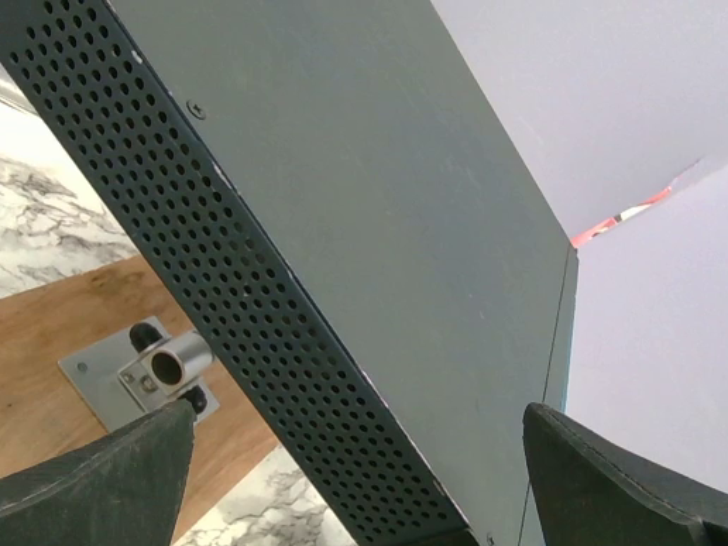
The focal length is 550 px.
> If this photo were placed immediately to the right of another photo, would the wooden board located at (6, 412) be closer to the join than to this photo's outer edge?
Yes.
> Relative to the metal bracket located at (116, 377), is the camera's pointing error a leftward one?
No.
> Which way, right or left, would I slide the gripper in a photo edit to move it away from the metal bracket located at (116, 377)?
Right.
